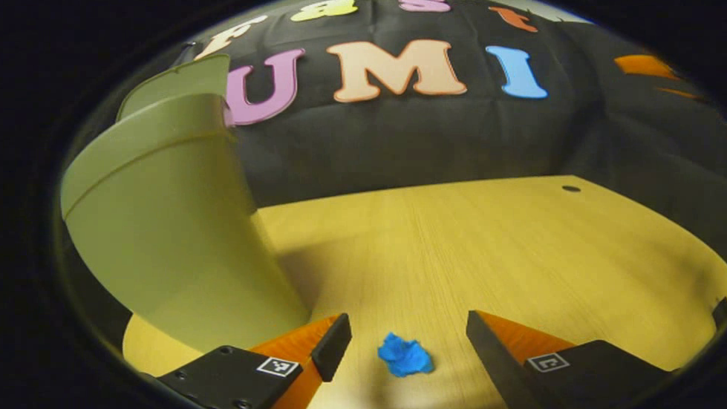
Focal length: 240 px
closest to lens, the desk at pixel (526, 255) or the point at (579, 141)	The desk at pixel (526, 255).
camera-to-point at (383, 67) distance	0.549 m.
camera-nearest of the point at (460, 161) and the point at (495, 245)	The point at (495, 245).
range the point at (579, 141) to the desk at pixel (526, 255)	0.716 m.
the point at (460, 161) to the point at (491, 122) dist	0.181 m.
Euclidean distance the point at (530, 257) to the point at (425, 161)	0.500 m.
